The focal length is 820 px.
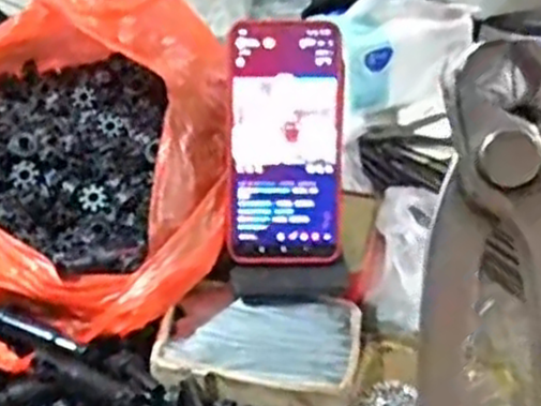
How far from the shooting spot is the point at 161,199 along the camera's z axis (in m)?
0.531

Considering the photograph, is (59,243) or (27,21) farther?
(27,21)

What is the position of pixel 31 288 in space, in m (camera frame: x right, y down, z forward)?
(-0.151, 0.054, 0.514)

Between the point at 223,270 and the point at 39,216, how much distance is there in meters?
0.132

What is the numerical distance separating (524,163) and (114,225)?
1.349 feet

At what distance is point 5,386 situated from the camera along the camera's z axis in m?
0.504

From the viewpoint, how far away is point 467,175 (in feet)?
0.595

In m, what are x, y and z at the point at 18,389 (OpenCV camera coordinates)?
(-0.156, 0.116, 0.504)

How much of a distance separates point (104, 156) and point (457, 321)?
1.389 feet

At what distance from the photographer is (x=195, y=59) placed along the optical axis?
587mm

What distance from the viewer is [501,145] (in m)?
0.177

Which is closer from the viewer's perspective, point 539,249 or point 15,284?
point 539,249

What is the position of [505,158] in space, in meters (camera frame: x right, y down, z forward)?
(0.050, -0.010, 0.177)

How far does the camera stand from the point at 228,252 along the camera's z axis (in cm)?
56.2

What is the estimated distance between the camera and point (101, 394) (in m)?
0.495

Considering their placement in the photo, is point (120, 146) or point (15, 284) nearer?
point (15, 284)

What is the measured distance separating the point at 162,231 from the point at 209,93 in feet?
0.377

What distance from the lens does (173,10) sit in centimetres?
61.2

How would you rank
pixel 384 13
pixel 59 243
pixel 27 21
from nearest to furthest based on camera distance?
1. pixel 59 243
2. pixel 27 21
3. pixel 384 13

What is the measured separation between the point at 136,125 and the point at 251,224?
135 mm

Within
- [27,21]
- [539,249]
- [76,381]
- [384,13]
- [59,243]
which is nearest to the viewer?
[539,249]

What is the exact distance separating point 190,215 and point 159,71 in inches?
4.21

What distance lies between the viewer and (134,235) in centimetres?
54.8
